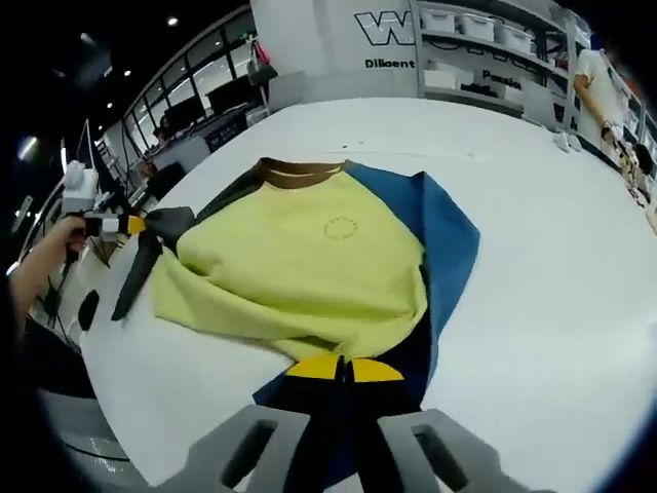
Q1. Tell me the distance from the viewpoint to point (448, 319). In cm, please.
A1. 13.8cm

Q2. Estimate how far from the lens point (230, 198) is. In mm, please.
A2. 283mm

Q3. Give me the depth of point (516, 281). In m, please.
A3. 0.148m

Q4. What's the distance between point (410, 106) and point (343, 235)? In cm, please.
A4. 64.4cm

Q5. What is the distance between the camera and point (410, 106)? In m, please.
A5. 0.564m

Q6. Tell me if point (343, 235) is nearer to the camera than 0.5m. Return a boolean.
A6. true

